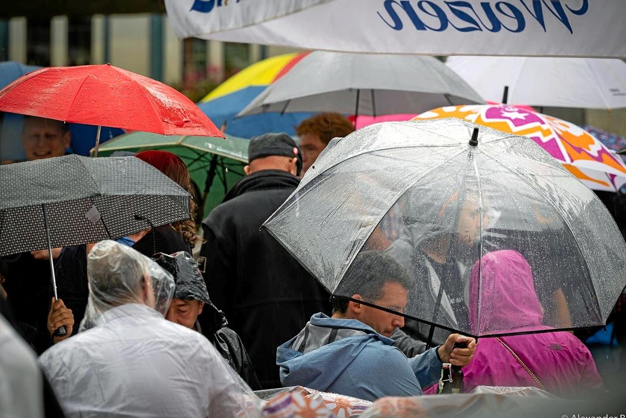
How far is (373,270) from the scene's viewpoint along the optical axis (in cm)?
747

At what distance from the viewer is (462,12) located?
28.8 feet

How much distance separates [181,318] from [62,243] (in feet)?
2.75

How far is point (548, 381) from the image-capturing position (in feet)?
27.1

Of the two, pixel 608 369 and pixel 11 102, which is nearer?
pixel 11 102

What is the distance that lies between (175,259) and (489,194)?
1.42 metres

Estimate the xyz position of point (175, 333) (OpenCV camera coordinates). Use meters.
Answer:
(-0.46, 0.42, 6.06)

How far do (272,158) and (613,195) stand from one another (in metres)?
4.86

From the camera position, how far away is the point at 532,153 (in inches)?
331

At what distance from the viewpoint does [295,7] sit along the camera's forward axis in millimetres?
6778

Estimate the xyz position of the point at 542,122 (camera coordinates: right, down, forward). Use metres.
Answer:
(1.59, -0.60, 12.43)

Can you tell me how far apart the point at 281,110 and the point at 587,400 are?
968 centimetres

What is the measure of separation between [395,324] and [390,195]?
0.57 m

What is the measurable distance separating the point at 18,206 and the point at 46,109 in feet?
7.01

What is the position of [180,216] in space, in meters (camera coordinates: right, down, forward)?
(-0.65, 0.04, 8.84)

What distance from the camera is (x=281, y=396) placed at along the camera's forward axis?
610 cm

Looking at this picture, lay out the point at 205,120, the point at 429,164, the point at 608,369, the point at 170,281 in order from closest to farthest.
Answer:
the point at 170,281, the point at 429,164, the point at 205,120, the point at 608,369

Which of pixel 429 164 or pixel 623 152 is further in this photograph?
pixel 623 152

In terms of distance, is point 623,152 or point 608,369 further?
point 608,369

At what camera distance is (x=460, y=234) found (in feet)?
24.7

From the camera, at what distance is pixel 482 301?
731 centimetres

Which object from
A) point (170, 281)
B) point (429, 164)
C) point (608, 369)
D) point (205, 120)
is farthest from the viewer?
point (608, 369)

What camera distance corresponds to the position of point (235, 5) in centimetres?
726
